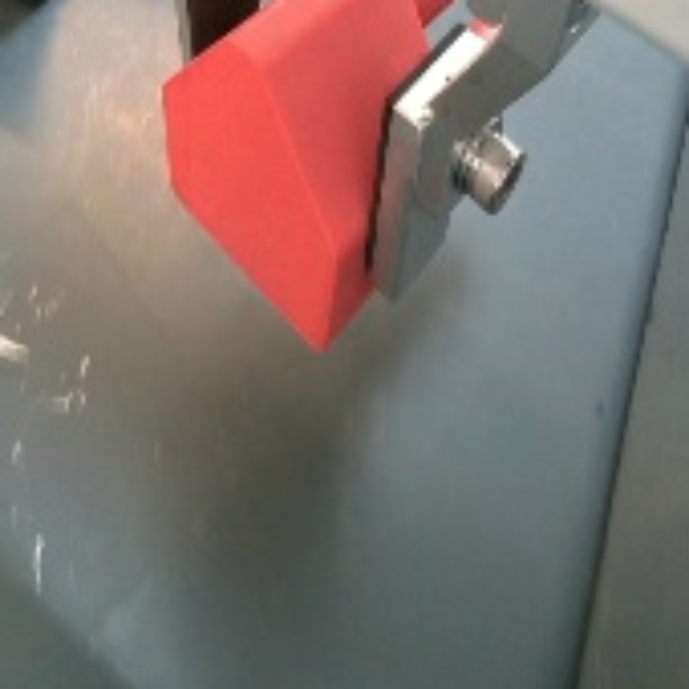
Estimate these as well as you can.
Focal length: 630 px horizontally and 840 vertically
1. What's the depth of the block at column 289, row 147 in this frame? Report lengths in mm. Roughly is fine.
120 millimeters
